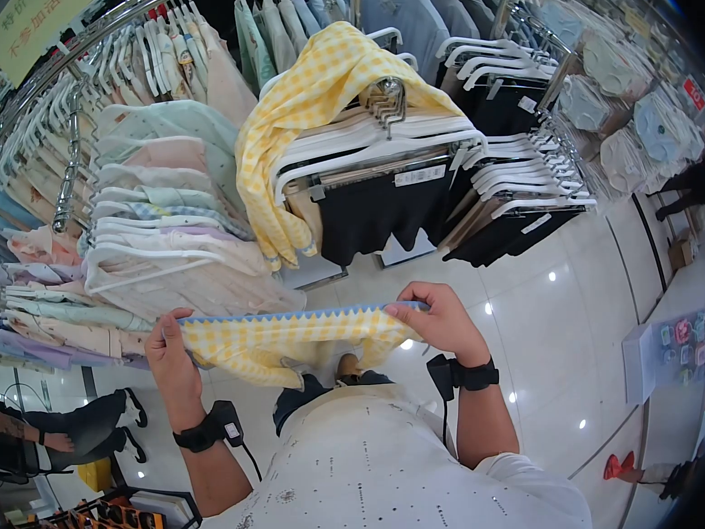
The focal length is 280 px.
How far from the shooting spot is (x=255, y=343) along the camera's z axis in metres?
0.35

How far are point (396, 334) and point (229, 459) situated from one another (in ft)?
1.01

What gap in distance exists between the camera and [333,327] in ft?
1.20

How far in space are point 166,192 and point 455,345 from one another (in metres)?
0.55

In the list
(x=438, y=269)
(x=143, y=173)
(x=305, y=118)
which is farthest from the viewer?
(x=438, y=269)

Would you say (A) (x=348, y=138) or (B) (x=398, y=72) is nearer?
(B) (x=398, y=72)

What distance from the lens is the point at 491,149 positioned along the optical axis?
0.50 m

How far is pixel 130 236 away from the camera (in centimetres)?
35.4

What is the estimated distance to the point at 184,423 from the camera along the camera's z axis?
266 mm

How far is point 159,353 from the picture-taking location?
0.27 metres

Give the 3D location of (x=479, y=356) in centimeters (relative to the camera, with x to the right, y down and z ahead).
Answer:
(16.9, 12.2, 33.0)

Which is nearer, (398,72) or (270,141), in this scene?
(398,72)

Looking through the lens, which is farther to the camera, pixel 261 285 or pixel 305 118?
pixel 261 285

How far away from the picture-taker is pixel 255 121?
0.34 m

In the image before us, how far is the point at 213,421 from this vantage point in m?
0.30

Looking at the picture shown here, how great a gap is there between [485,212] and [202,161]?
2.185ft

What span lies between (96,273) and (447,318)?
1.996ft

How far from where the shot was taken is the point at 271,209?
0.41 meters

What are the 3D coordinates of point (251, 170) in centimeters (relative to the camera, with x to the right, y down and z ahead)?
(-13.7, -12.8, 34.8)

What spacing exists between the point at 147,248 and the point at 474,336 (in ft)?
1.71

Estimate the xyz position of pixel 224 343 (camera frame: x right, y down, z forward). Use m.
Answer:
(-0.162, 0.103, 0.323)

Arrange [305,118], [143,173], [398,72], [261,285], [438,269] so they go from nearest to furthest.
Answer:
[398,72], [305,118], [143,173], [261,285], [438,269]

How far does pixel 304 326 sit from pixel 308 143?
9.88 inches
